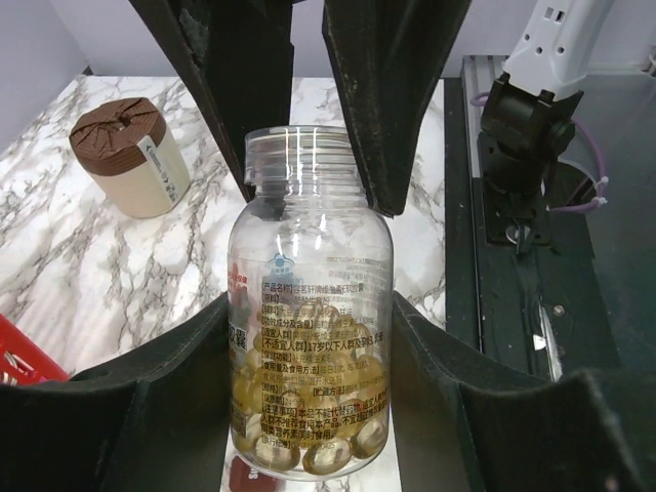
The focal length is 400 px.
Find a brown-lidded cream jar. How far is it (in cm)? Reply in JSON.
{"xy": [121, 140], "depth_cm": 45.8}
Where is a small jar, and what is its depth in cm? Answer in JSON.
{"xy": [311, 250], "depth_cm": 10.3}
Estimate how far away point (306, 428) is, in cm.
10.4
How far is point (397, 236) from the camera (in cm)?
48.4
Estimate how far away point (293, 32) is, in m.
0.69
